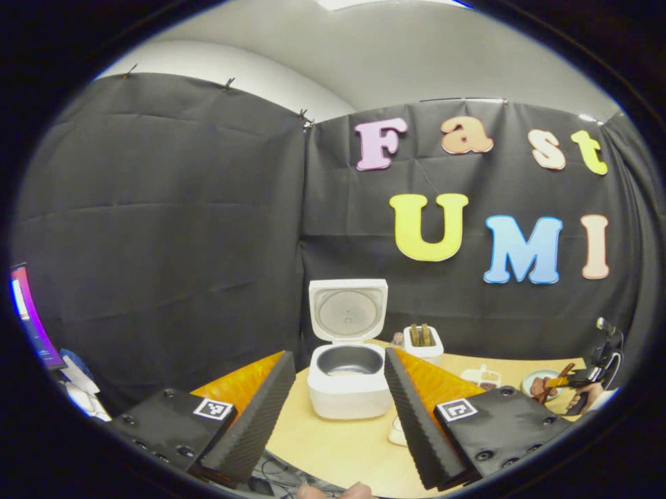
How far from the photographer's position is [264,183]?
106.4 cm

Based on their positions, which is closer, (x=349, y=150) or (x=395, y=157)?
(x=395, y=157)

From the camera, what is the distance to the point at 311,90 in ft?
6.770

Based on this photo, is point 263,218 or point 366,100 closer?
point 263,218

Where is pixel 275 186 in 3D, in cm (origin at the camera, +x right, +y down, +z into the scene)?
(-31.0, -38.4, 112.5)

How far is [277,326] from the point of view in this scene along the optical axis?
1.102 m

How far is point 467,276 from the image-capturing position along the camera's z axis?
32.54 inches

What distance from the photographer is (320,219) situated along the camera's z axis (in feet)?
3.989

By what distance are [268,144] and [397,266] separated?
1005mm

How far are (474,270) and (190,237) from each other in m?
1.186

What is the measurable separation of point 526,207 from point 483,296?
48.6 centimetres

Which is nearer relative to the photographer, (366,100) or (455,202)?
(455,202)

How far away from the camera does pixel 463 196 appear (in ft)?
2.660

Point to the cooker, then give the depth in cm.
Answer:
[347, 360], 72.4 cm

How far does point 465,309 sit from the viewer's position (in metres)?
0.831

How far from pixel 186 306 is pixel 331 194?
960mm

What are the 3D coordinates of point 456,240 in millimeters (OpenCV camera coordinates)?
(523, -44, 839)

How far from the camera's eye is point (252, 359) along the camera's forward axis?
951 millimetres
